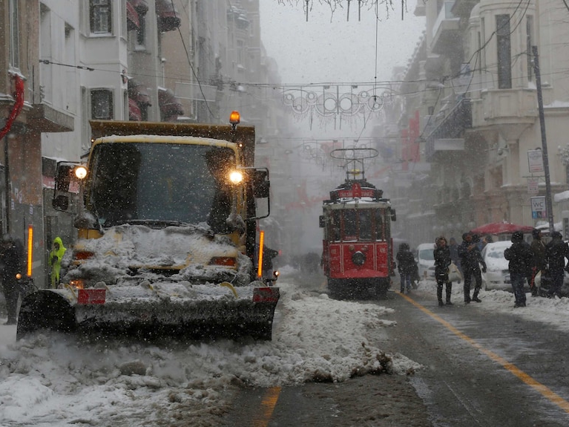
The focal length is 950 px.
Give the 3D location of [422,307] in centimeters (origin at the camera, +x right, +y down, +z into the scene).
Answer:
(325, 222, 2237)

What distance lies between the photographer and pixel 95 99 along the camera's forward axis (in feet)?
103

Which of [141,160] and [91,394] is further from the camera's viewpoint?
[141,160]

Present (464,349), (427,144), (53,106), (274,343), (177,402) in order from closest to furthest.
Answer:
(177,402)
(274,343)
(464,349)
(53,106)
(427,144)

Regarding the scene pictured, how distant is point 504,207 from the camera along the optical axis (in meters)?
47.9

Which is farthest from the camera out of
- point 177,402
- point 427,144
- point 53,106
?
point 427,144

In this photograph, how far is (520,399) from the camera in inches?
329

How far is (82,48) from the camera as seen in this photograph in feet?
102

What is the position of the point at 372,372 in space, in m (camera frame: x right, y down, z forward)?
(0.94, 1.68, 10.08)

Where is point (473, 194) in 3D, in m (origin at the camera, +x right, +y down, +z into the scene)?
(10.85, -1.06, 54.39)

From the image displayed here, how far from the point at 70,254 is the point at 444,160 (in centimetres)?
5345

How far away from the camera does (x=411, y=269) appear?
29.9 meters

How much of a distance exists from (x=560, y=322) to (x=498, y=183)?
33.8 m

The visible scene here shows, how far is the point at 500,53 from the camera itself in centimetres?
4546

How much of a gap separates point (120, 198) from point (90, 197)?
0.36m

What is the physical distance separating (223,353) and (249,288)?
0.73 meters

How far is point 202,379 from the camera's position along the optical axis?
8985 millimetres

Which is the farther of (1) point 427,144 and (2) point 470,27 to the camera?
(1) point 427,144

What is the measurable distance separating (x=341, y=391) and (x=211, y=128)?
15.9 feet

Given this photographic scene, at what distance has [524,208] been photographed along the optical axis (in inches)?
1784

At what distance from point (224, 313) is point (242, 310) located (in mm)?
202

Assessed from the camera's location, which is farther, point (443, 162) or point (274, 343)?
point (443, 162)

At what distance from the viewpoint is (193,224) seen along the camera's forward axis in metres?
10.8
